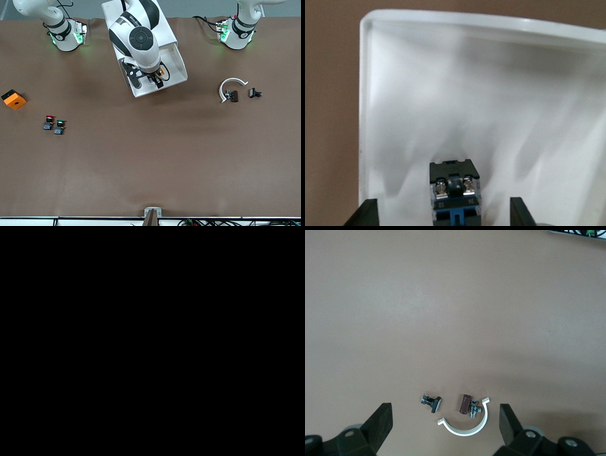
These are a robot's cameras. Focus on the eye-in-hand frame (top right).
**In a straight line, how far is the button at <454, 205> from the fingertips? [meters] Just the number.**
0.03

